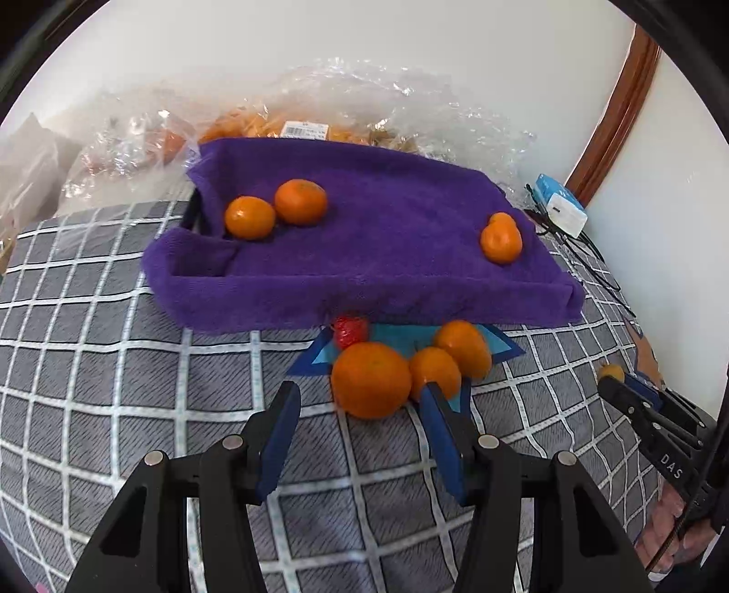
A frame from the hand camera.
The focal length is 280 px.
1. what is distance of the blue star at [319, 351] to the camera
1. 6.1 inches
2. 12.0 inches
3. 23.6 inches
1
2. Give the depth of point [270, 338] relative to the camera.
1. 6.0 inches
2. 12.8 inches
1
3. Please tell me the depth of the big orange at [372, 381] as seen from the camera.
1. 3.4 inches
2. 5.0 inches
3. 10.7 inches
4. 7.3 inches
2
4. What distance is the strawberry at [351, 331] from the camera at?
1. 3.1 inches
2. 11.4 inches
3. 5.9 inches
3
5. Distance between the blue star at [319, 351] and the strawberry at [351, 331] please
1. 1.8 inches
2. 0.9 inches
2
